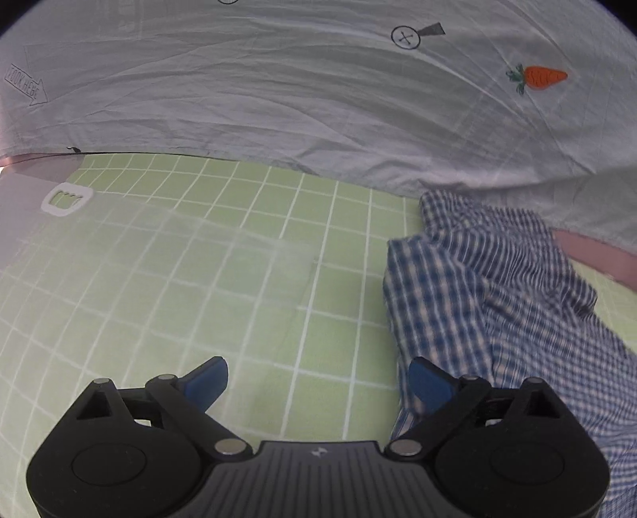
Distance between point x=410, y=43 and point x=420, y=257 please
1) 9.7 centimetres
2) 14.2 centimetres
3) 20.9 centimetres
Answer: 3)
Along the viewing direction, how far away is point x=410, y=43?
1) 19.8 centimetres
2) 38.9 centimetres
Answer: 1)
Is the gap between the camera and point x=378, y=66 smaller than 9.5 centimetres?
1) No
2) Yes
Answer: 1)
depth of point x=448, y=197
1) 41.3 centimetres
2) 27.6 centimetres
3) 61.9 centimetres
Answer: 2)
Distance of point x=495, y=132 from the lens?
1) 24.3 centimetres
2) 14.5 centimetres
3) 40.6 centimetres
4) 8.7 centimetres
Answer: 1)
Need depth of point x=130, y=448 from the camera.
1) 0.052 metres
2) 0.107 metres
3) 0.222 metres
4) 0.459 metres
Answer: 1)
